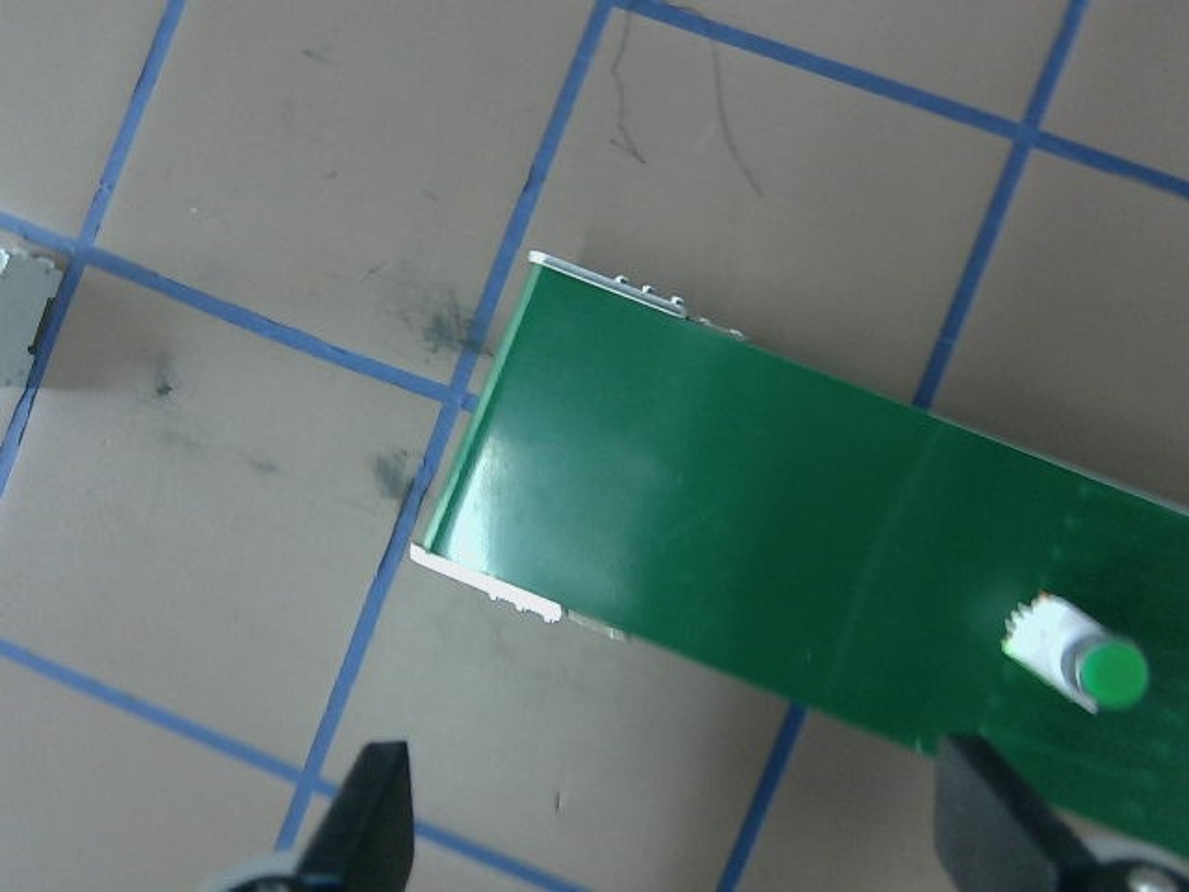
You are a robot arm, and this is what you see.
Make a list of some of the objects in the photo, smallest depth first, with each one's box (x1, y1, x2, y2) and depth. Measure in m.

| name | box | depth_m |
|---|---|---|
| white bottle green cap | [1003, 593, 1150, 712] | 0.335 |
| green conveyor belt | [424, 266, 1189, 853] | 0.402 |

